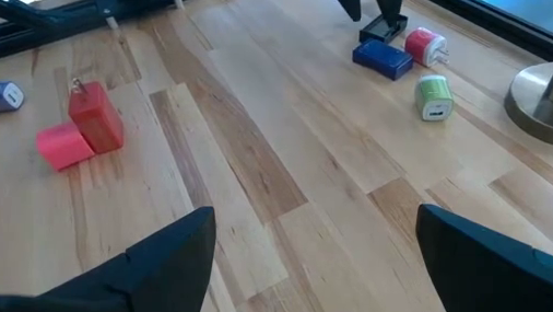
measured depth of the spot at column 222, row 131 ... 37cm
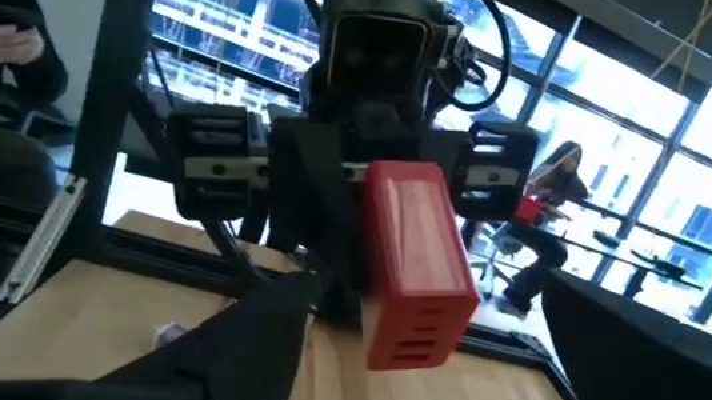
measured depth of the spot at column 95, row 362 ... 43cm
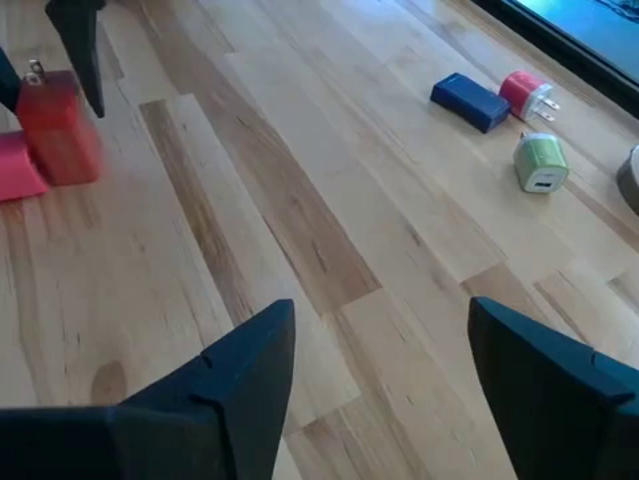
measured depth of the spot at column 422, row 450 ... 20cm
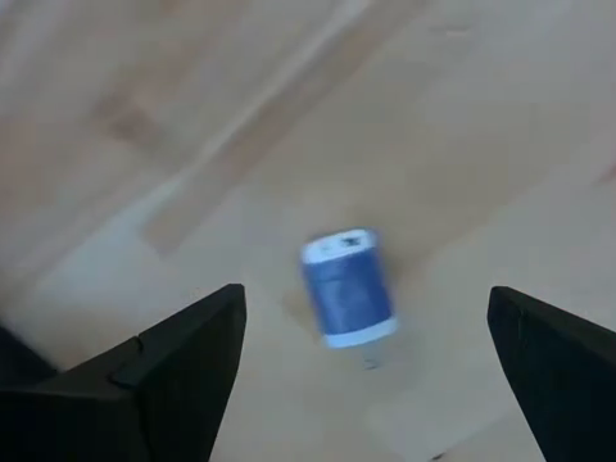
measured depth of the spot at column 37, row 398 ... 4cm
